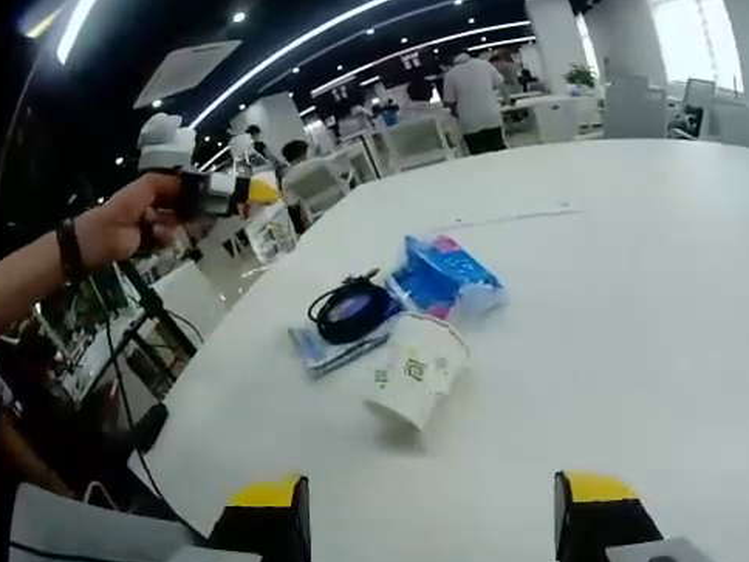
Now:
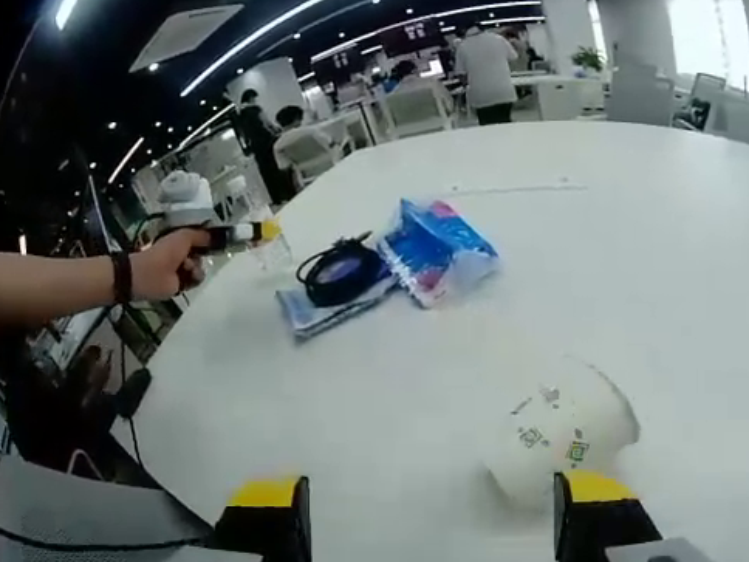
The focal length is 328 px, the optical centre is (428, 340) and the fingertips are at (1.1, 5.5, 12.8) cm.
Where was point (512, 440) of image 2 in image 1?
[518, 465]
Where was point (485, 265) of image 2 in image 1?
[490, 297]
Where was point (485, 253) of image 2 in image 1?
[490, 285]
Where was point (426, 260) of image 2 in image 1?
[433, 296]
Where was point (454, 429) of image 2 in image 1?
[464, 457]
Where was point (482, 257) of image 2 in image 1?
[487, 290]
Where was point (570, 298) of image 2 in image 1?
[574, 322]
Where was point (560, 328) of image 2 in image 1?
[566, 354]
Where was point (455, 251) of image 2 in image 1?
[461, 285]
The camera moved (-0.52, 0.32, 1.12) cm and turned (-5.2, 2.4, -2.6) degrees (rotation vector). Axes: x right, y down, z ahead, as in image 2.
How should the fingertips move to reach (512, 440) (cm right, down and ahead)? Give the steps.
In image 1: (518, 465)
Lens distortion: too large to triangulate
Estimated depth ≈ 17.3 cm
Right of the camera ≈ 4.7 cm
Down from the camera ≈ 5.6 cm
From the fingertips = (right, down, depth) − fingertips = (4.7, 5.6, 17.3) − (1.1, 5.5, 12.8) = (3.6, 0.1, 4.5) cm
Between the fingers? no
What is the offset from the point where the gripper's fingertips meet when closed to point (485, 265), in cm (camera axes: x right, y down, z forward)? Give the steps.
In image 1: (490, 297)
Lens distortion: small
Corrected for the turn = (490, 297) rotated by (5.2, -2.4, 2.6) degrees = (479, 269)
Parallax in x = 479 − 485 = -6 px, too small to triangulate
Estimated depth ≈ 33.4 cm
Right of the camera ≈ 5.9 cm
Down from the camera ≈ -7.9 cm
From the fingertips = (right, down, depth) − fingertips = (5.9, -7.9, 33.4) − (1.1, 5.5, 12.8) = (4.8, -13.4, 20.6) cm
Between the fingers? no
